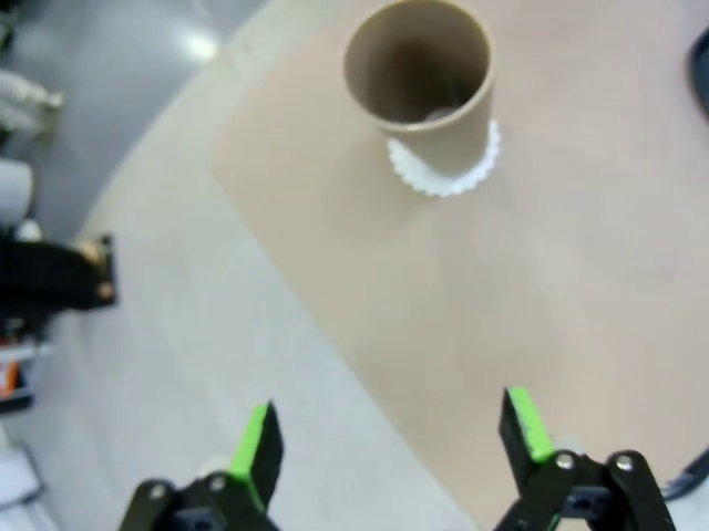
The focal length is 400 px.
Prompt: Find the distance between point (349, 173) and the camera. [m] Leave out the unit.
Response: 0.371

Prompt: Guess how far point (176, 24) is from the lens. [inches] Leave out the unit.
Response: 54.8

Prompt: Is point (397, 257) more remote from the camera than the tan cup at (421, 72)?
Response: yes

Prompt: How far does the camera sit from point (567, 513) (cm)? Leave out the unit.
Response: 8.3

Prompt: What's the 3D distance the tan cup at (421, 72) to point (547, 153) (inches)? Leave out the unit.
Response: 5.1

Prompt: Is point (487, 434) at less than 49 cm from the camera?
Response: yes

